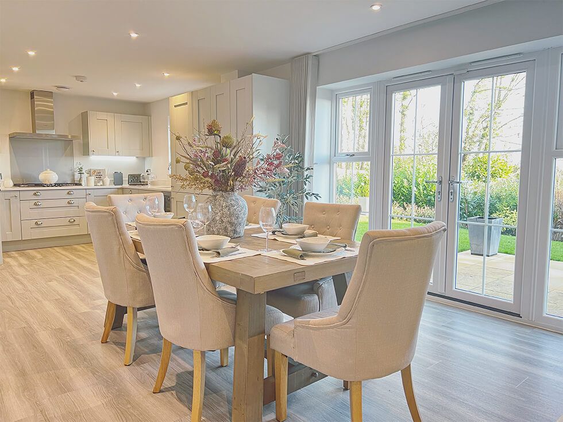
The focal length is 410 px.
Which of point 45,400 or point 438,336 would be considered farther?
point 438,336

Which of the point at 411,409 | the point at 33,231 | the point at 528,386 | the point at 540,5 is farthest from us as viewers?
the point at 33,231

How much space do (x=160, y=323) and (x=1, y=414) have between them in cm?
89

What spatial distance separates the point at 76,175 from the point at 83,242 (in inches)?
53.5

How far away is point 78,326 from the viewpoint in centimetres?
320

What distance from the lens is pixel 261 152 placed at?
15.8 ft

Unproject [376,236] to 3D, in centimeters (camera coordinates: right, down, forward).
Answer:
(33, 9, 145)

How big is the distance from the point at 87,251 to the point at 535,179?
5.80 meters

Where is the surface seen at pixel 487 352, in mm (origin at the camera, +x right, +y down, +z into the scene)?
(1376, 944, 2750)

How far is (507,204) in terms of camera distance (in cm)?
341

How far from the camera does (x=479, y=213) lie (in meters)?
3.60

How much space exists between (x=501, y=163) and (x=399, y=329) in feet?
7.93

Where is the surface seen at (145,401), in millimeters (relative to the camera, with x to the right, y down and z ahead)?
(-709, 993, 2148)

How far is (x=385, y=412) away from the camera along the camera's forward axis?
2.06m

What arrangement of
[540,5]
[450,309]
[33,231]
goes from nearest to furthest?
[540,5]
[450,309]
[33,231]

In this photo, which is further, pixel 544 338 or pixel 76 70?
pixel 76 70

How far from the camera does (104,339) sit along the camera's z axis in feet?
9.48

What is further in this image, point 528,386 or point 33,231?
point 33,231

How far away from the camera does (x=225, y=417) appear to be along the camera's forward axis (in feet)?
6.59

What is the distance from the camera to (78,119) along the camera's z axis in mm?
7426

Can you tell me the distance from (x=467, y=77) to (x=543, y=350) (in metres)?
2.27

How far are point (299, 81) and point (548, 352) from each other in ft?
11.6

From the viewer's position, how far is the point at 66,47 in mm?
4375
